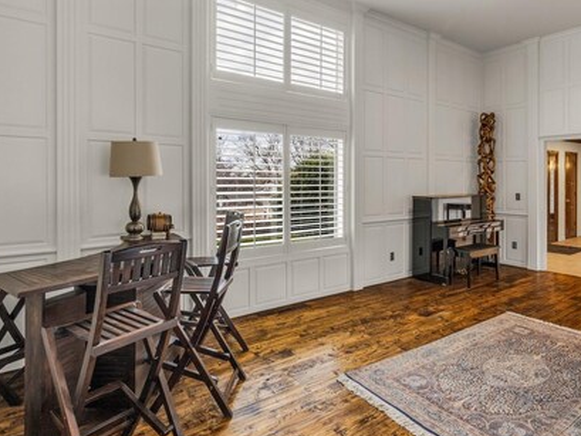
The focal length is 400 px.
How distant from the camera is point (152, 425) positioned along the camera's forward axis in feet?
6.87

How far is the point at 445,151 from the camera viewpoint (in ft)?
19.0

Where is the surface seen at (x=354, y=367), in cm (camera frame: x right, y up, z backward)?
(48, -107, -294)

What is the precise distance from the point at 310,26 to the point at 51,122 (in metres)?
2.75

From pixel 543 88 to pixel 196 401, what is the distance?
6020mm

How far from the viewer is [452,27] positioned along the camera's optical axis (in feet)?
16.9

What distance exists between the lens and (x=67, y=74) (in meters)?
3.08

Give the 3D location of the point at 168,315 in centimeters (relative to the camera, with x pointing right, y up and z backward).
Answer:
(-61, -49, -213)

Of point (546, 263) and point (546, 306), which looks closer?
point (546, 306)

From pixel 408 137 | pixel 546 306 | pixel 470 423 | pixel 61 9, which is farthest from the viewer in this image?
pixel 408 137

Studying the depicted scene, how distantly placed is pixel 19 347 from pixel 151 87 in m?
2.14

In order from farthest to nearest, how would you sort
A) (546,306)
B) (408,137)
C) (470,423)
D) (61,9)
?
(408,137)
(546,306)
(61,9)
(470,423)

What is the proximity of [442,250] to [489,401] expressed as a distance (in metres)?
3.07

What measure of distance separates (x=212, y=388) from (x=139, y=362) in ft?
1.53

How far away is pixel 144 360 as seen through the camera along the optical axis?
99.7 inches

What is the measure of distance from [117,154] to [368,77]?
3.17 metres

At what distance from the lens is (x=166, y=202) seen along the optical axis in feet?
11.8

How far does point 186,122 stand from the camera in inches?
143

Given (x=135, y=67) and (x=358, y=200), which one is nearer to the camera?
(x=135, y=67)

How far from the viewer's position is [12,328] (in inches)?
109

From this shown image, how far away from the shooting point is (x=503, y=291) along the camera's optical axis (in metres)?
4.67

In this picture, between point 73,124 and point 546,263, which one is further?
point 546,263

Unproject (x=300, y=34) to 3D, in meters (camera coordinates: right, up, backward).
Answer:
(0.12, 2.03, -4.23)
